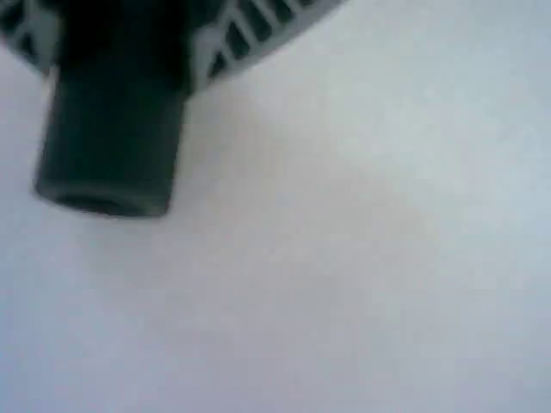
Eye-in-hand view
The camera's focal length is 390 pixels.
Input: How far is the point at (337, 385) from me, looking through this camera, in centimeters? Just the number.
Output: 15.6
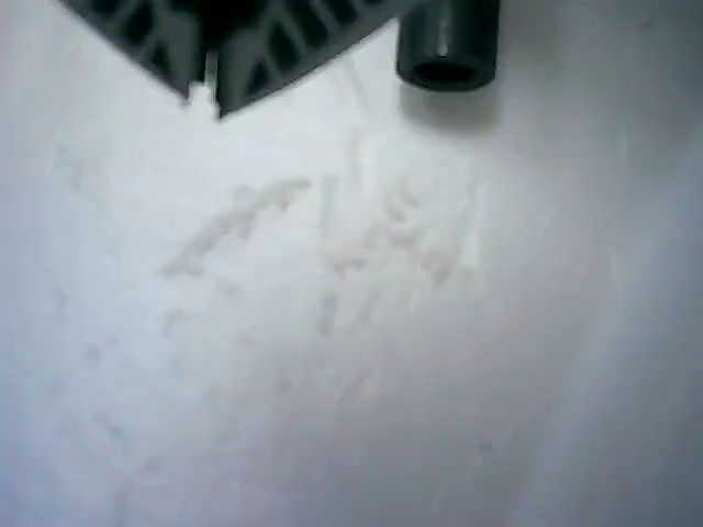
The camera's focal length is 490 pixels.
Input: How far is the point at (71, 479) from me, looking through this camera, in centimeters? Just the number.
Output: 18.4
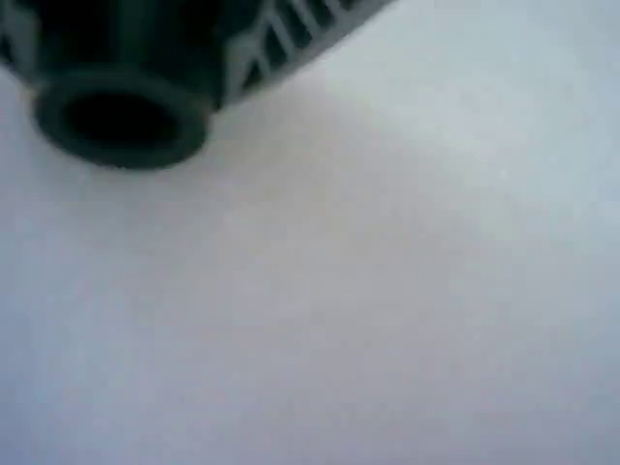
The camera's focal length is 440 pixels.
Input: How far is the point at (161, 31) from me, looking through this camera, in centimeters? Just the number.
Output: 7.5
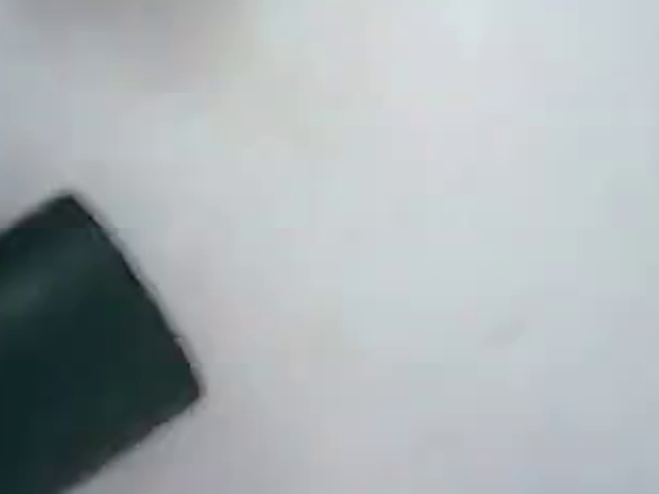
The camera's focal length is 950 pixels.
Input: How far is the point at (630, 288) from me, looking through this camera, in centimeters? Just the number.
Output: 19.5
